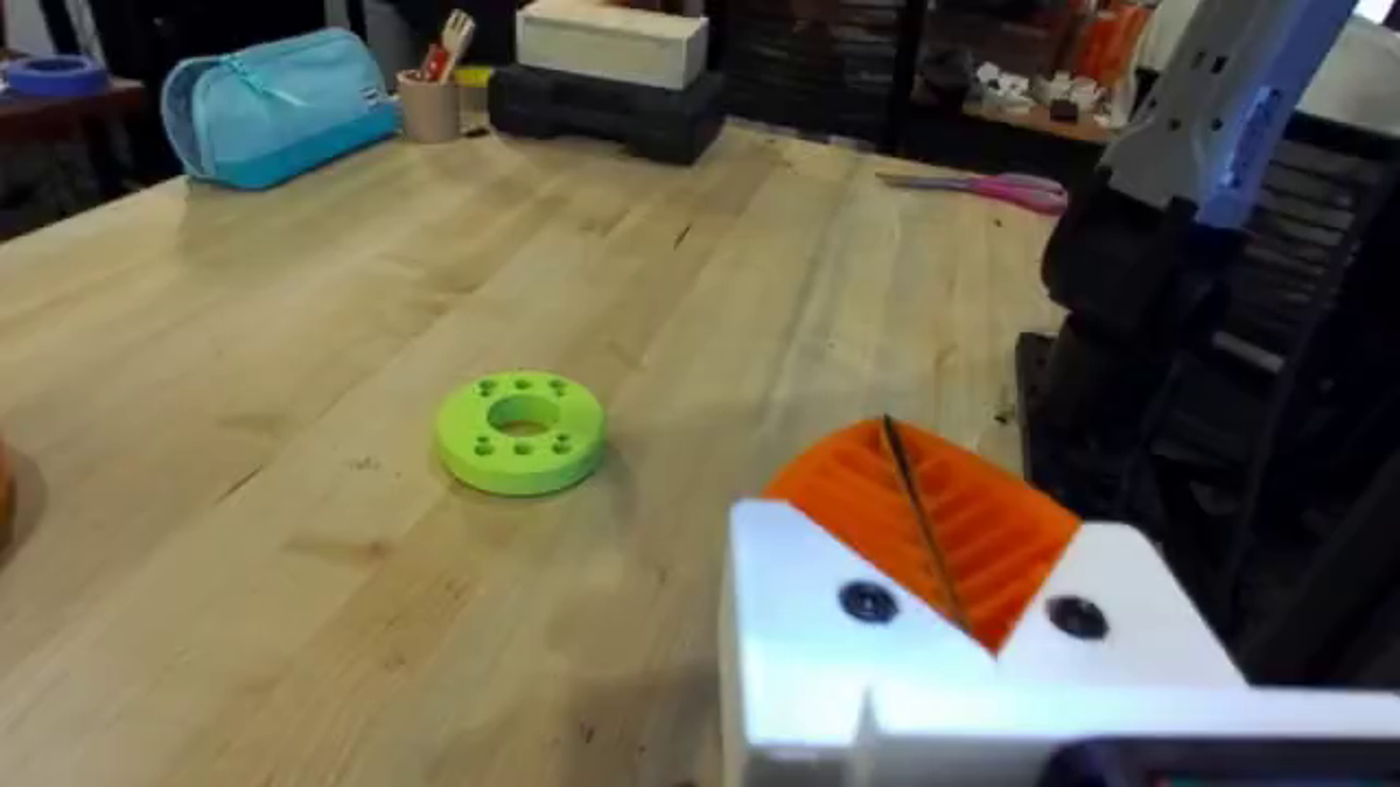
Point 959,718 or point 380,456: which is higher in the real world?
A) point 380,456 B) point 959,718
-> B)
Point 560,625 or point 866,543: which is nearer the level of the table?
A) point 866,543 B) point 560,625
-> B)
